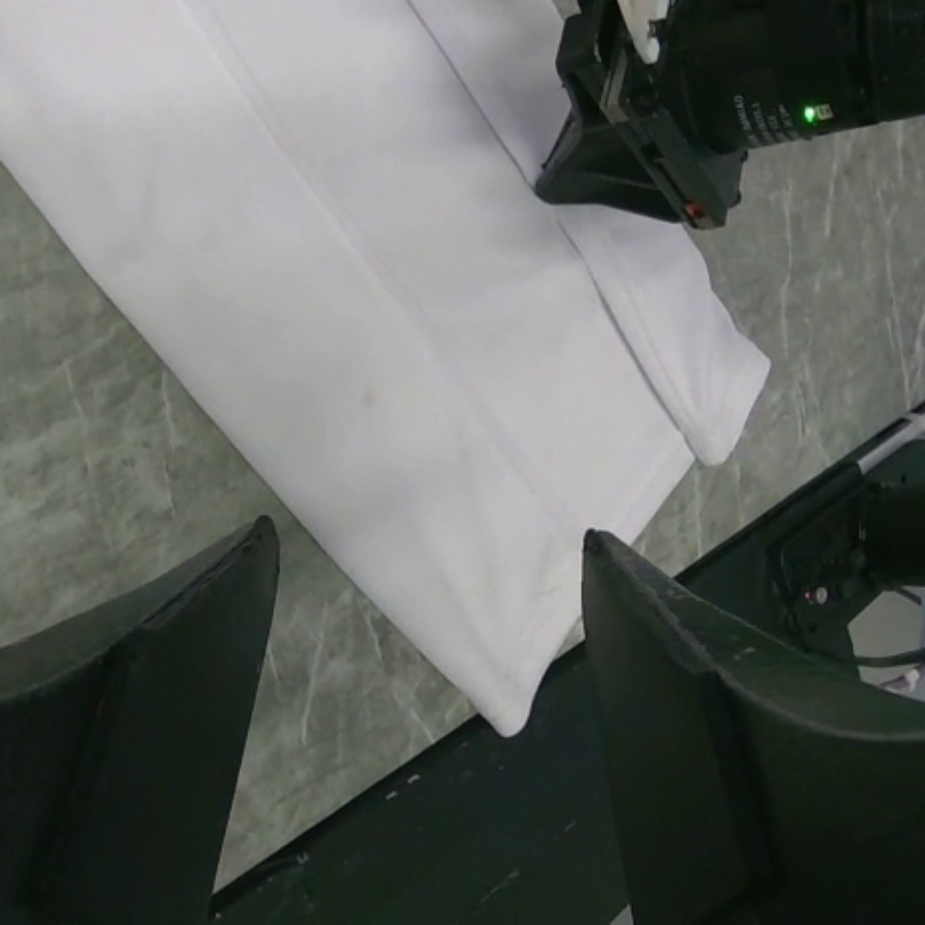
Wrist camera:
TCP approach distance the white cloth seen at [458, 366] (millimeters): 168
